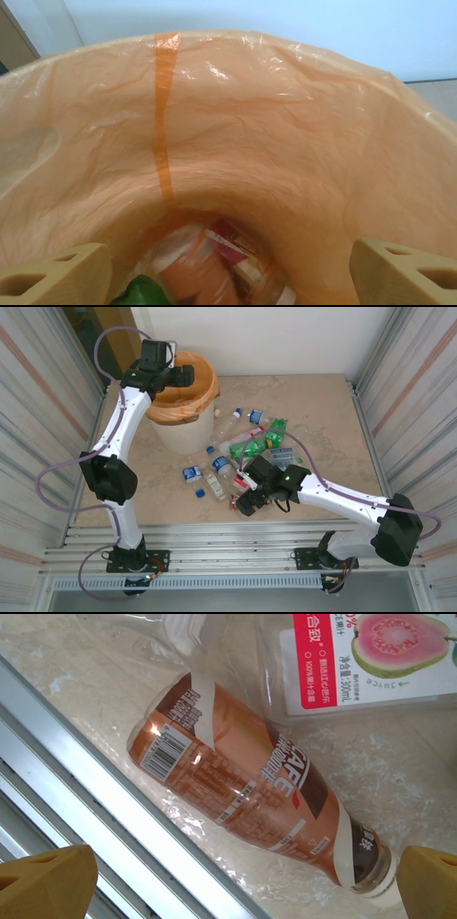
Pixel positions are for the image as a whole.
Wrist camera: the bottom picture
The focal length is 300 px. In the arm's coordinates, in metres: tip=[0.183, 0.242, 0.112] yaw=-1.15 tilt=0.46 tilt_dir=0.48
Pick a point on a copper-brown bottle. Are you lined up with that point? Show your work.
Copper-brown bottle: at (246, 799)
Going straight down, the gripper lands at: (250, 823)
Offset right in the picture ≈ -0.002 m
Offset up in the picture ≈ 0.012 m
Picture right, in the arm's axes = (cos(yaw), sin(yaw)) = (cos(-1.15), sin(-1.15)) = (0.408, -0.913)
Picture up, in the arm's axes = (-sin(yaw), cos(yaw)) = (0.913, 0.408)
Move = offset right * picture right + offset up * picture up = -0.002 * (0.408, -0.913) + 0.012 * (0.913, 0.408) = (0.010, 0.007) m
New position = tip + move = (0.183, 0.242) + (0.010, 0.007) = (0.193, 0.249) m
Length of the move = sqrt(0.010^2 + 0.007^2) = 0.012 m
Lined up (within 0.02 m)? 0.012 < 0.02, so yes
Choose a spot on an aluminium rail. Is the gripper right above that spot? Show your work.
Aluminium rail: at (116, 799)
Going straight down, the gripper lands at: (250, 823)
Offset right in the picture ≈ -0.090 m
Offset up in the picture ≈ 0.001 m
Picture right, in the arm's axes = (cos(yaw), sin(yaw)) = (cos(-1.15), sin(-1.15)) = (0.408, -0.913)
Picture up, in the arm's axes = (-sin(yaw), cos(yaw)) = (0.913, 0.408)
Move = offset right * picture right + offset up * picture up = -0.090 * (0.408, -0.913) + 0.001 * (0.913, 0.408) = (-0.036, 0.083) m
New position = tip + move = (0.183, 0.242) + (-0.036, 0.083) = (0.147, 0.325) m
Length of the move = sqrt((-0.036)^2 + 0.083^2) = 0.090 m
Lined up (within 0.02 m)? 0.090 >= 0.02, so no
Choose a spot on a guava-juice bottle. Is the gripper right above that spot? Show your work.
Guava-juice bottle: at (377, 645)
Going straight down, the gripper lands at: (250, 823)
Offset right in the picture ≈ 0.059 m
Offset up in the picture ≈ 0.083 m
Picture right, in the arm's axes = (cos(yaw), sin(yaw)) = (cos(-1.15), sin(-1.15)) = (0.408, -0.913)
Picture up, in the arm's axes = (-sin(yaw), cos(yaw)) = (0.913, 0.408)
Move = offset right * picture right + offset up * picture up = 0.059 * (0.408, -0.913) + 0.083 * (0.913, 0.408) = (0.100, -0.020) m
New position = tip + move = (0.183, 0.242) + (0.100, -0.020) = (0.283, 0.222) m
Length of the move = sqrt(0.100^2 + (-0.020)^2) = 0.102 m
Lined up (within 0.02 m)? 0.102 >= 0.02, so no
